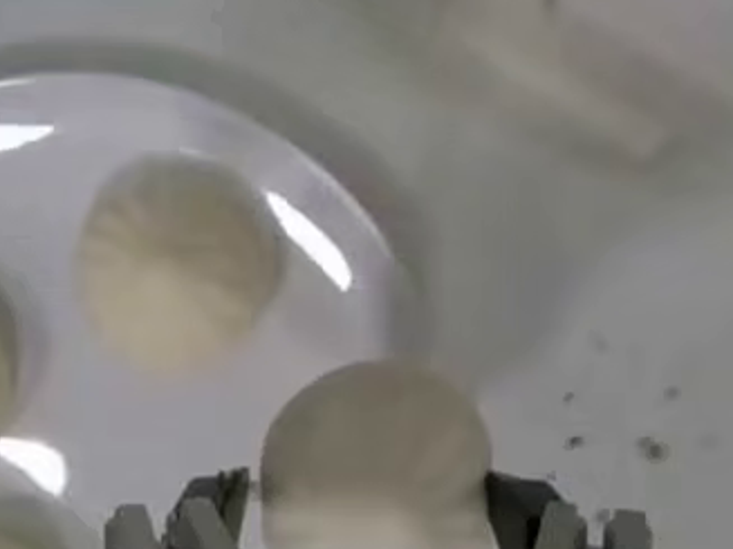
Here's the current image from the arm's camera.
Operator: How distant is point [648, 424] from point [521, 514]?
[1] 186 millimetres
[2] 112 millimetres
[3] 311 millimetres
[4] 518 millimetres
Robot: 1
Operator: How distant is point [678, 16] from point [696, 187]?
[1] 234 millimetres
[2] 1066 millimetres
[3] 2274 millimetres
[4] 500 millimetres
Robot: 1
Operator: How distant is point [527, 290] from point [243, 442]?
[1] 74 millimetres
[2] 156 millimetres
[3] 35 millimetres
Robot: 2
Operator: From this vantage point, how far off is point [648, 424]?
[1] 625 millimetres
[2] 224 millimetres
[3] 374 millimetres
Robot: 3
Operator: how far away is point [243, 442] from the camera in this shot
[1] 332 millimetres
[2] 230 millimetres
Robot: 1
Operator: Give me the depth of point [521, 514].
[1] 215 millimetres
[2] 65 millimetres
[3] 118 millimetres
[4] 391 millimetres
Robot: 1
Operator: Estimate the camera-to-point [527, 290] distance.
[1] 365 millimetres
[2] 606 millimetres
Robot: 1
